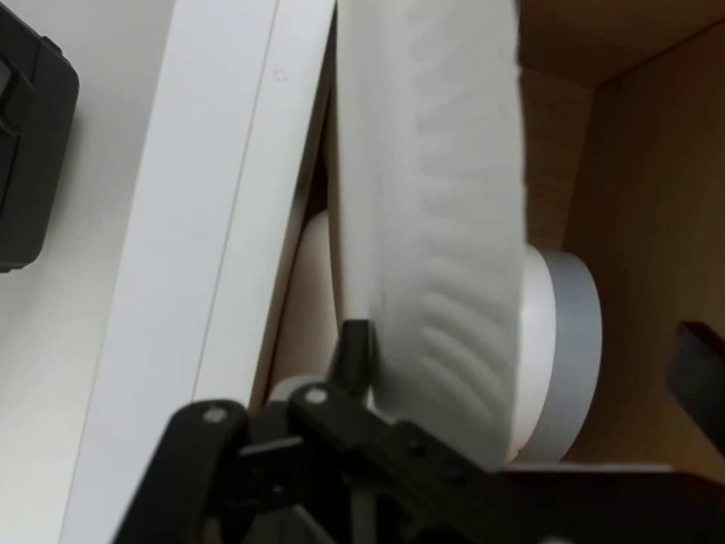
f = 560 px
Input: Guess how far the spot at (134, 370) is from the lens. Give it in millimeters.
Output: 192 millimetres
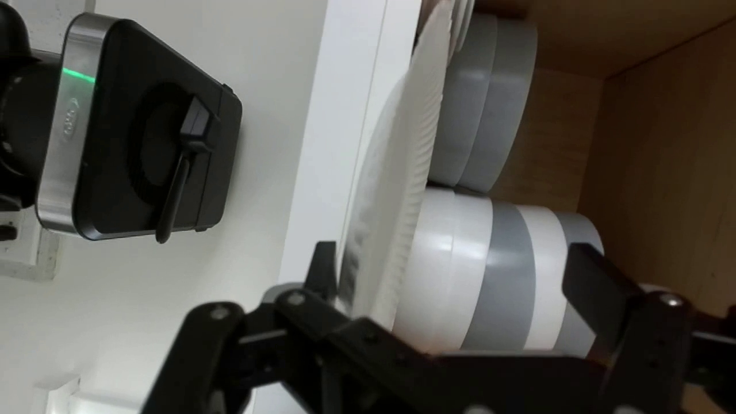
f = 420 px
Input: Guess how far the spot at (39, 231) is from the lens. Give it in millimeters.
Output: 581 millimetres
